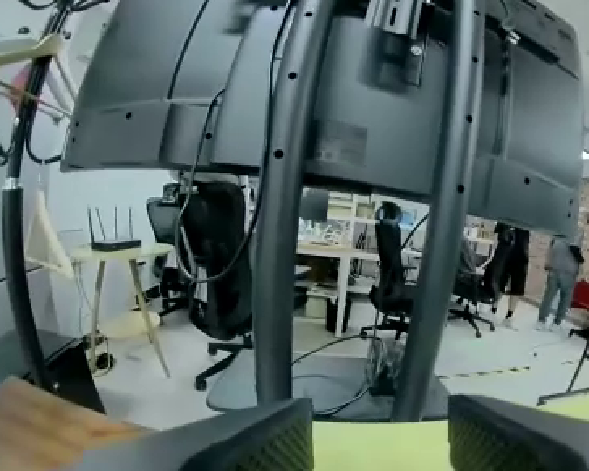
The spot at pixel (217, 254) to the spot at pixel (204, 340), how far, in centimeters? That's roughly 96.2 centimeters.
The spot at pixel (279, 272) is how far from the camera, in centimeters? 28.3 centimeters.
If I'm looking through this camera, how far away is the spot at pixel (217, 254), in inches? 44.5 inches.
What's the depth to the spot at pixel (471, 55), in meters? It's roughly 0.233 meters from the lens.
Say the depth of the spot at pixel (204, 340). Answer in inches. 68.6 inches.
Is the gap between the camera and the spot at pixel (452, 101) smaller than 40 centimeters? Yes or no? yes
